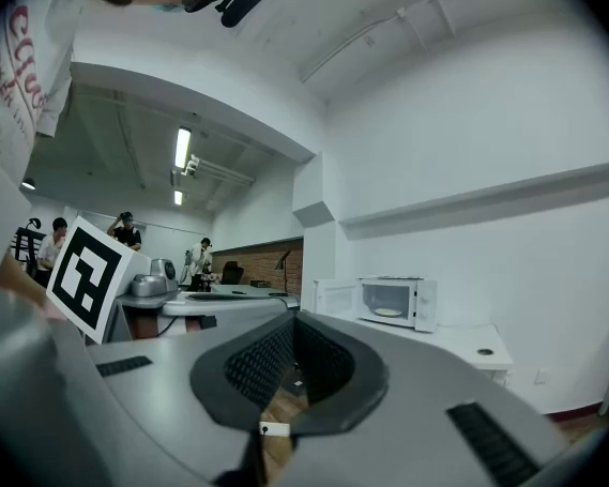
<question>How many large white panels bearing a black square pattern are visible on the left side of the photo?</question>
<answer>One panel</answer>
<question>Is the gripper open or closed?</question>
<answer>The gripper is open.</answer>
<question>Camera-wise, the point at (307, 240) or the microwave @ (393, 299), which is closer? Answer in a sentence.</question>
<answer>Comparing the point at (307, 240) with the microwave @ (393, 299), the nearer to the camera is the microwave @ (393, 299).</answer>
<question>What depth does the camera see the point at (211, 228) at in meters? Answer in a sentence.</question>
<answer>From the viewpoint of this photo, the point at (211, 228) is 5.72 m away.</answer>
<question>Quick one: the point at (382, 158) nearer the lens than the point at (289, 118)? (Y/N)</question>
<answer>Y</answer>
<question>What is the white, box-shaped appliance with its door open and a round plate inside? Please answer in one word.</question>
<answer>Microwave</answer>
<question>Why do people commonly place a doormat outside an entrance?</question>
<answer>A doormat allows people to wipe dirt and moisture from their shoes before entering.</answer>
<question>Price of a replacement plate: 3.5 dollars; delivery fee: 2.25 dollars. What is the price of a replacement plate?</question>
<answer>The price of a replacement plate is 3.5 dollars.</answer>
